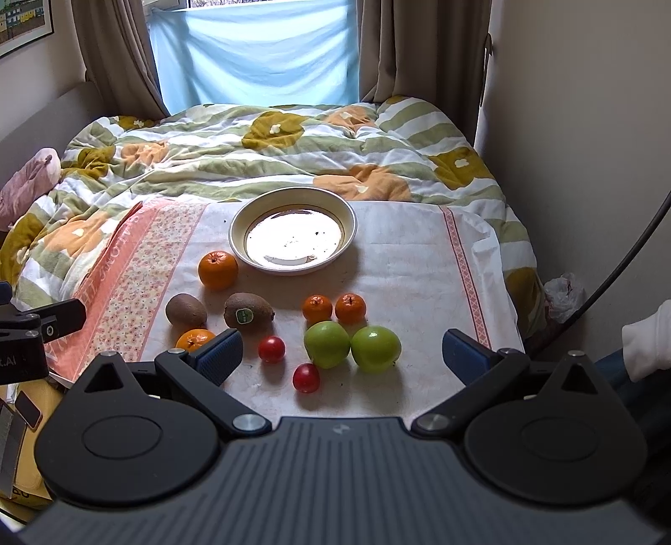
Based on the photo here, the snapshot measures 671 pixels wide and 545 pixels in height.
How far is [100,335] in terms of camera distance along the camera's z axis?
36.7cm

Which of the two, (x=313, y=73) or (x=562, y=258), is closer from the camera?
(x=562, y=258)

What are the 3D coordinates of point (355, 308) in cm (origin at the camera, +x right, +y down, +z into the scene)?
(2.0, 6.3, 38.2)

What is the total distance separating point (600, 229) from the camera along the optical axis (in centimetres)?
63.6

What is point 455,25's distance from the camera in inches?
42.08

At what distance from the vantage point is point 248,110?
3.979 feet

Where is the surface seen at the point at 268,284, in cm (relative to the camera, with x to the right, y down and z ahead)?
(-10.2, 3.9, 44.2)

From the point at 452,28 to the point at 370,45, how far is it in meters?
0.402

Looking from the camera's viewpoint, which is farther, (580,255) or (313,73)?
(313,73)

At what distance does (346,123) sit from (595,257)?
3.404ft

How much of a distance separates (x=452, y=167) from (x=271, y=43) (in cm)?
116.2

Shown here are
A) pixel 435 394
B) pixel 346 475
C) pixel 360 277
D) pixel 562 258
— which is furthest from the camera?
pixel 562 258

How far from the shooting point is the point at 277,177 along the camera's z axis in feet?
3.016

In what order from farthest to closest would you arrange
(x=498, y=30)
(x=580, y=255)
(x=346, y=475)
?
(x=498, y=30) > (x=580, y=255) > (x=346, y=475)

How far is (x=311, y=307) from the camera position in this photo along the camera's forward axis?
0.382 meters

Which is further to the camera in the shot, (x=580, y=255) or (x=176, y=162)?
(x=176, y=162)

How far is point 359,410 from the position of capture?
0.317 metres

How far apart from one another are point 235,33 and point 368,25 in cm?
72.2

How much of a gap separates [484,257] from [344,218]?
0.780 ft

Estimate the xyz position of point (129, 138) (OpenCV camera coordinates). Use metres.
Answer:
(-0.987, -0.560, 1.150)

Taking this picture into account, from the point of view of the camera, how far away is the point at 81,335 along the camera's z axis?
0.358 m

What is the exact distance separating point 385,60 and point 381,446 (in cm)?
141.9

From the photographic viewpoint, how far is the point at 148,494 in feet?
0.103
